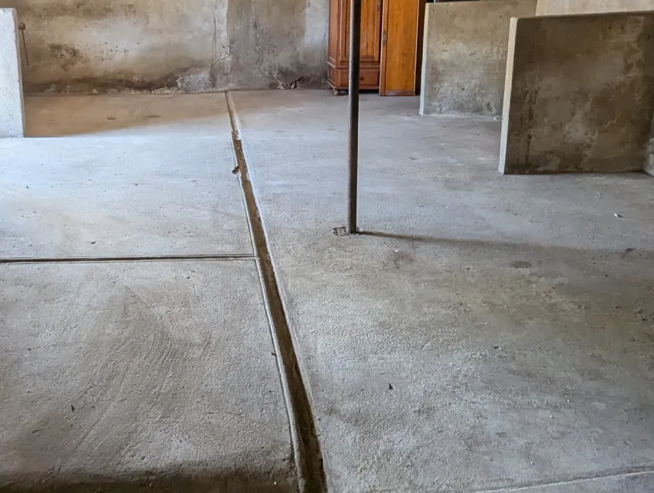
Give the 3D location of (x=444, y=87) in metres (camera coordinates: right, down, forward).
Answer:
(1.09, -1.52, 6.46)

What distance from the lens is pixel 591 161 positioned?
16.2 feet

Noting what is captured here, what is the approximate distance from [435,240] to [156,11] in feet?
16.8

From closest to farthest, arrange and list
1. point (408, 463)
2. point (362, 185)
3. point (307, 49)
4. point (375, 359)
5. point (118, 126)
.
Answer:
point (408, 463) < point (375, 359) < point (362, 185) < point (118, 126) < point (307, 49)

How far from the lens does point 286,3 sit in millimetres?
7621

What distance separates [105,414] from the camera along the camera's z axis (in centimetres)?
231

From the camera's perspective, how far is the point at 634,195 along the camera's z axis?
14.8ft

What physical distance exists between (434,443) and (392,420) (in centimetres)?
15

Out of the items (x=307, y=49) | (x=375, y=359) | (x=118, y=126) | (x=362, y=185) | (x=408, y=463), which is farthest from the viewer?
(x=307, y=49)

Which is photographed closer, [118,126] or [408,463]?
[408,463]

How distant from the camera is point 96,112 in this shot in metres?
6.60

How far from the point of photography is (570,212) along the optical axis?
420cm

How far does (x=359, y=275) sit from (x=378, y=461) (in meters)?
1.24

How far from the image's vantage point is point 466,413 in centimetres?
241

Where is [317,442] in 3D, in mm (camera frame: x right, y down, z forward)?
(-43, 589, 2255)

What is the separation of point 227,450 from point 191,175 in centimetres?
279

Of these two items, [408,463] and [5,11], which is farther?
[5,11]

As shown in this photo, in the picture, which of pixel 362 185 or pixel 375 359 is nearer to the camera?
pixel 375 359

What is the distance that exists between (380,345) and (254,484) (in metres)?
0.85

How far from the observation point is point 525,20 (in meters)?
4.47

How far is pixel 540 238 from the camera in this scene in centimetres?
381

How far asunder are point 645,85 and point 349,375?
11.1ft

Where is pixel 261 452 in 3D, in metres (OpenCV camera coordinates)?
(-0.21, 0.60, 2.18)
